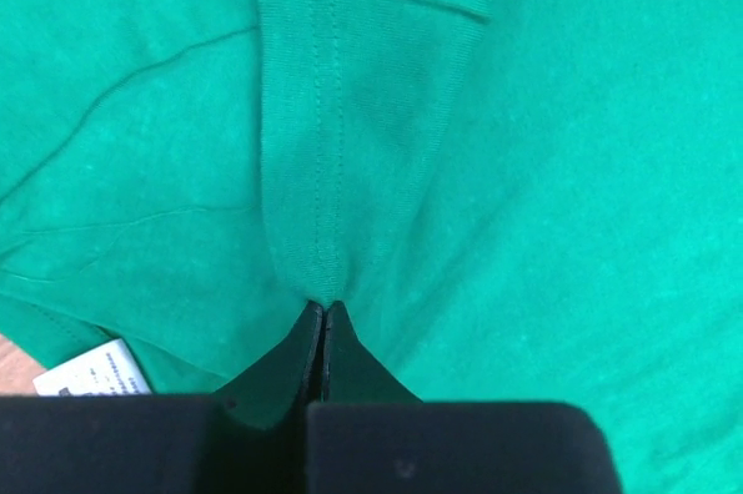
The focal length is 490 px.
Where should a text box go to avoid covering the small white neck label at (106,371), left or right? Right
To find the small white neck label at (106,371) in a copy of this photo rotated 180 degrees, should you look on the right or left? Right
